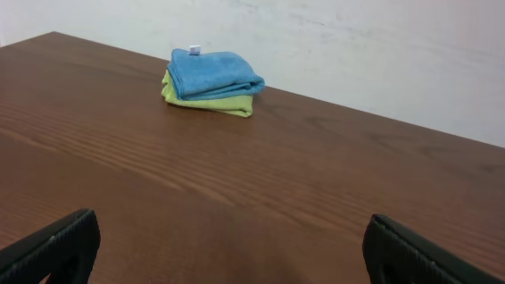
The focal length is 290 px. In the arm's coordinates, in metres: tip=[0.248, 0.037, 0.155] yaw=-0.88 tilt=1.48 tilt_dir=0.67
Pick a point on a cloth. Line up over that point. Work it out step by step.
Cloth: at (212, 75)
Where the gripper would land: below the picture
Offset right in the picture ≈ -0.010 m
Offset up in the picture ≈ 0.394 m
Picture right, in the arm's axes = (cos(yaw), sin(yaw)) = (cos(-0.88), sin(-0.88)) = (0.637, -0.771)
Picture up, in the arm's axes = (-sin(yaw), cos(yaw)) = (0.771, 0.637)
Move = offset right · picture right + offset up · picture up = -0.010 · (0.637, -0.771) + 0.394 · (0.771, 0.637) = (0.297, 0.259) m
Target = tip + move = (0.248, 0.037) + (0.297, 0.259) = (0.545, 0.296) m
Distance to move = √(0.297² + 0.259²) = 0.394 m
Lined up already (within 0.02 m)? 0.394 ≥ 0.02, so no
